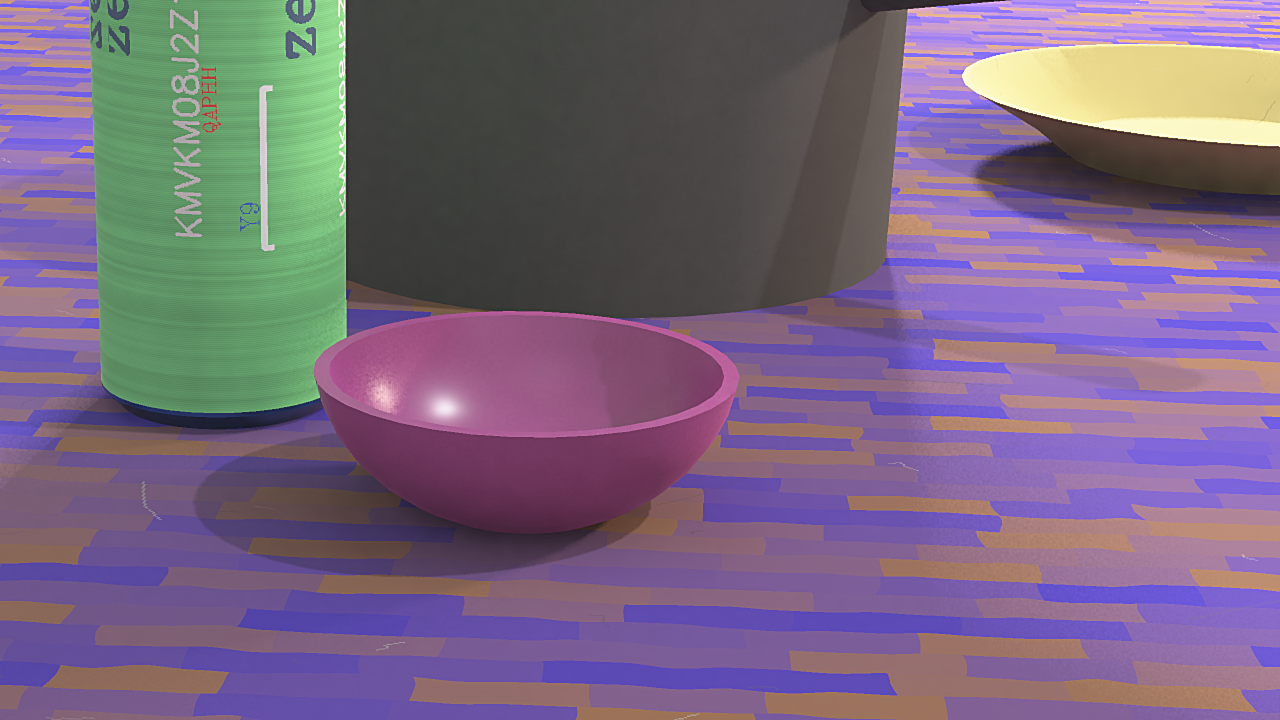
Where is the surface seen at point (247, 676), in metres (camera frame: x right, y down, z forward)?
(-0.064, 0.052, 0.409)

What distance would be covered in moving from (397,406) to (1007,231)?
270 mm

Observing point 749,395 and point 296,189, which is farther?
point 749,395

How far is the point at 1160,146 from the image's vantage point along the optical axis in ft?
2.478

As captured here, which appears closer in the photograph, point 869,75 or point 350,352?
point 350,352

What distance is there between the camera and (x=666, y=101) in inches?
23.81

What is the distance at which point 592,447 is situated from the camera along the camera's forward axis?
449mm

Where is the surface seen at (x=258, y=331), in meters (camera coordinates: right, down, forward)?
(-0.080, -0.006, 0.520)

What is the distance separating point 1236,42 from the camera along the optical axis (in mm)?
1058

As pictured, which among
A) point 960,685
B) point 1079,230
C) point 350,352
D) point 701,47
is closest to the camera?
point 960,685

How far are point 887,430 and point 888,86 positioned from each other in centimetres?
14.1

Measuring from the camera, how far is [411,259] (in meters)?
0.628

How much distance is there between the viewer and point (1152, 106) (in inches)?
34.58

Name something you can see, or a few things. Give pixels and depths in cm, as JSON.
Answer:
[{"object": "bowl", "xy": [525, 394], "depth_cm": 51.9}]

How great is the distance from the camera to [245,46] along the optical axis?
502 millimetres

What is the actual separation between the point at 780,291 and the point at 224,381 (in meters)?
0.168

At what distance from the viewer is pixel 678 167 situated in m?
0.611

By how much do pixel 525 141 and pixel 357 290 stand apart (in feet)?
0.211
